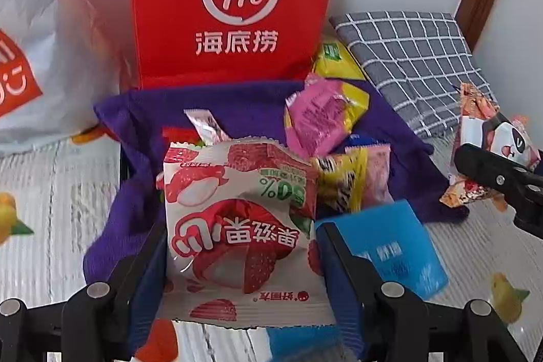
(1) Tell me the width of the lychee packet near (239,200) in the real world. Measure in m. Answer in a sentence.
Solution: A grasp on the lychee packet near (239,200) requires a jaw opening of about 0.052 metres.
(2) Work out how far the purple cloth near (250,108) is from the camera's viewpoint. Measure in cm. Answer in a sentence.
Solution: Relative to the camera, the purple cloth near (250,108) sits at a depth of 38.8 centimetres.
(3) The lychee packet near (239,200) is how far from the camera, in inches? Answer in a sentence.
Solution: The camera sees the lychee packet near (239,200) at a depth of 4.3 inches.
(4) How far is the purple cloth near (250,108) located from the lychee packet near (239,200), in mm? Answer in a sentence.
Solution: The real-world distance between the purple cloth near (250,108) and the lychee packet near (239,200) is approximately 288 millimetres.
